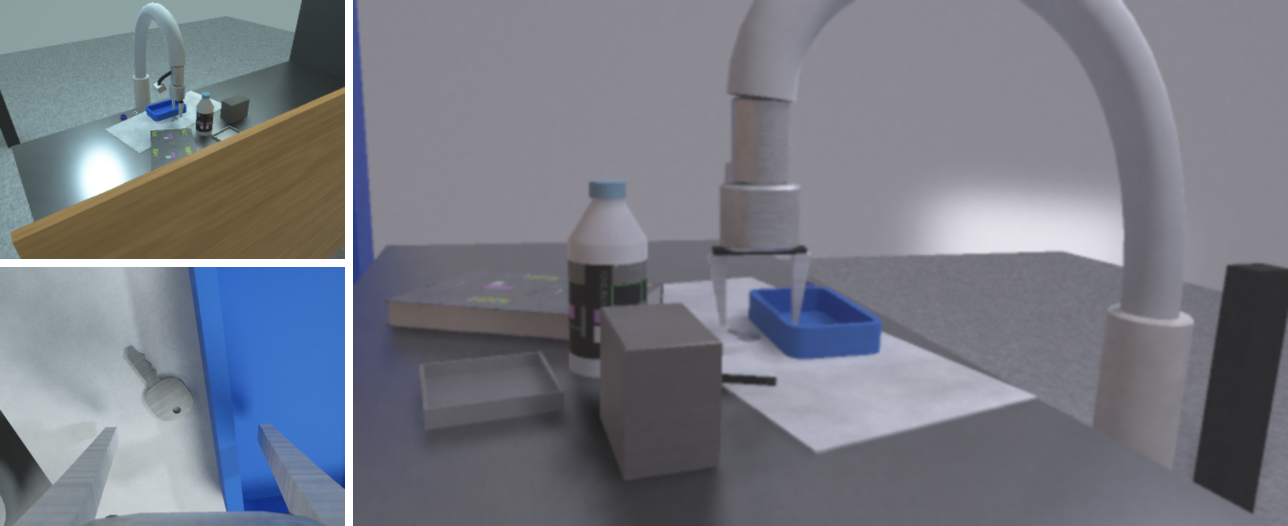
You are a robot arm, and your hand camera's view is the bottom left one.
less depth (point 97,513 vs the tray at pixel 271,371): tray at pixel 271,371
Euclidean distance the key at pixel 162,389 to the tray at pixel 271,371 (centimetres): 5.2
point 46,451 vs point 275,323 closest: point 275,323
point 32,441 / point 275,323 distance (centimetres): 13.2
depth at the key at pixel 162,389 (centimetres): 14.5
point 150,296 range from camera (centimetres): 13.2
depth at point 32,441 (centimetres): 15.8
